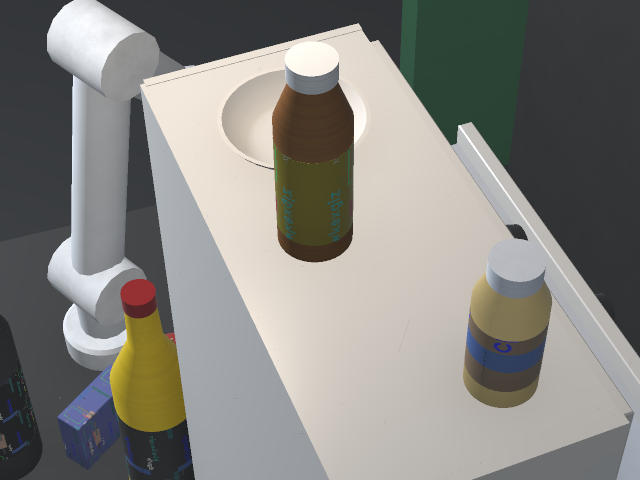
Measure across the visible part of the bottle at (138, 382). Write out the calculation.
Physical size ~ 6.3 cm
Edge pixels: (111, 386), (180, 377)
Apparent size = sqrt((180 - 111)**2 + (386 - 377)**2) = 70 px
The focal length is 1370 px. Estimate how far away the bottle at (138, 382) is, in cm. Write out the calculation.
Depth = focal length * physical size / apparent size = 1370 * 6.3 / 70 = 123.3 cm
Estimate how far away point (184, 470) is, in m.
1.307
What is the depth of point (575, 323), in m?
0.982
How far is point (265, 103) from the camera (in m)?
0.930
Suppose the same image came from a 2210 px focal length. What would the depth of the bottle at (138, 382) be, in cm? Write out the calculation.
Depth = focal length * physical size / apparent size = 2210 * 6.3 / 70 = 198.9 cm
